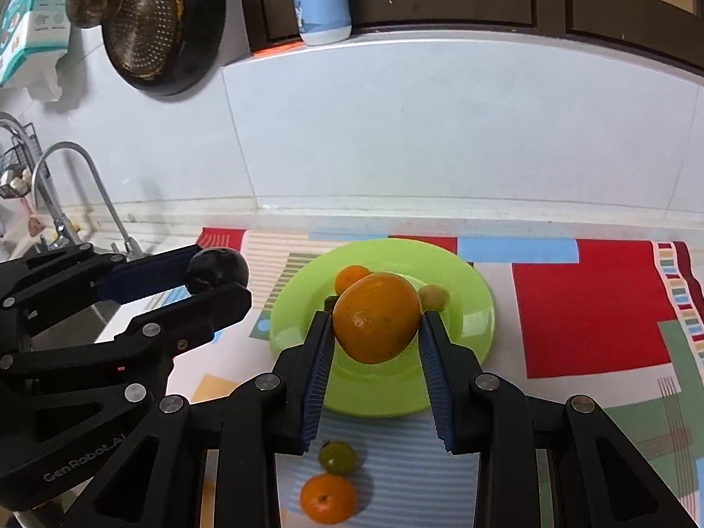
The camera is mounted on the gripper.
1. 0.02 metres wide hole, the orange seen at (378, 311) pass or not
No
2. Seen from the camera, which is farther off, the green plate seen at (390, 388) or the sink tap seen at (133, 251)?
Of the pair the green plate seen at (390, 388) and the sink tap seen at (133, 251), the one farther out is the sink tap.
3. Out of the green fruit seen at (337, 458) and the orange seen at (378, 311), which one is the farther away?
For the green fruit seen at (337, 458) versus the orange seen at (378, 311), the deeper object is the green fruit.
